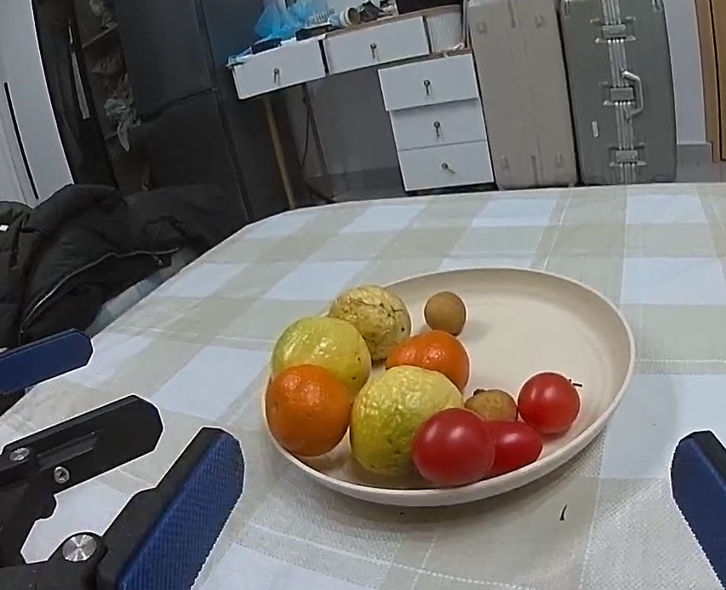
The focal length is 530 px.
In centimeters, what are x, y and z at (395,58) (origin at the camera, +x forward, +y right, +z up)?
(203.2, 10.7, 98.8)

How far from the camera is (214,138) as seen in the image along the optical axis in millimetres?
2624

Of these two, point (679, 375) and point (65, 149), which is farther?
point (65, 149)

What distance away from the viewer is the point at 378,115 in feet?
9.410

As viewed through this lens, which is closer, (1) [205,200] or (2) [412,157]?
(1) [205,200]

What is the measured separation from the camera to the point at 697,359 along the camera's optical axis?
9.92 inches

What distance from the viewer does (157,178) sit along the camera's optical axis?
2.953 m

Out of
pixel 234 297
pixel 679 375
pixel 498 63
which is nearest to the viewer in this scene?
pixel 679 375

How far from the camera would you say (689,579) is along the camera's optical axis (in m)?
0.146

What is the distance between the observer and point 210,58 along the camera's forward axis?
2.428m

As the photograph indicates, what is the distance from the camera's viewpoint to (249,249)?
24.29 inches

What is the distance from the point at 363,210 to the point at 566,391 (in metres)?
0.449

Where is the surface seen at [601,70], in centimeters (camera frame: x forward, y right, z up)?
(179.4, 92.1, 91.1)

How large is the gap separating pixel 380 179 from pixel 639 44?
1704 millimetres

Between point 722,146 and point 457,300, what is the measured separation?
3217 millimetres

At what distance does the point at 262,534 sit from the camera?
23.2cm

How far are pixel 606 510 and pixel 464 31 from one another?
7.018ft

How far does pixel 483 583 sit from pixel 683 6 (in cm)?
327.8

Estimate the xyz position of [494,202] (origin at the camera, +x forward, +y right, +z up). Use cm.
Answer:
(56.2, 14.4, 10.4)

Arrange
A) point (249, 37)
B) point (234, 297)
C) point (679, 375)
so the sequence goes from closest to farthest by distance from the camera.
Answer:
point (679, 375)
point (234, 297)
point (249, 37)

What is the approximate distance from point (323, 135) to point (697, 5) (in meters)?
2.412

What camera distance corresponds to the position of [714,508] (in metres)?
0.073

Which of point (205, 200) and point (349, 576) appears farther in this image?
point (205, 200)
